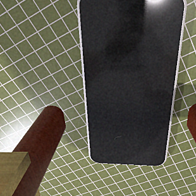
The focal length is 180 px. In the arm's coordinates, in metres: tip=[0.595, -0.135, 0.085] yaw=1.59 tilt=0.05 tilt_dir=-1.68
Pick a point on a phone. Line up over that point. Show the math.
Phone: pixel (130, 71)
Going straight down, the gripper lands at: (127, 95)
Error right in the picture ≈ 0.002 m
Error up in the picture ≈ 0.019 m
Picture right, in the arm's axes = (cos(yaw), sin(yaw)) = (cos(1.59), sin(1.59)) = (-0.019, 1.000)
Picture up, in the arm's axes = (-sin(yaw), cos(yaw)) = (-1.000, -0.019)
Move = error right * picture right + error up * picture up = 0.002 * (-0.019, 1.000) + 0.019 * (-1.000, -0.019) = (-0.019, 0.002) m
New position = tip + move = (0.595, -0.135) + (-0.019, 0.002) = (0.576, -0.133) m
Length of the move = sqrt((-0.019)^2 + 0.002^2) = 0.019 m
Lined up to begin with (within 0.02 m)? 0.019 < 0.02, so yes
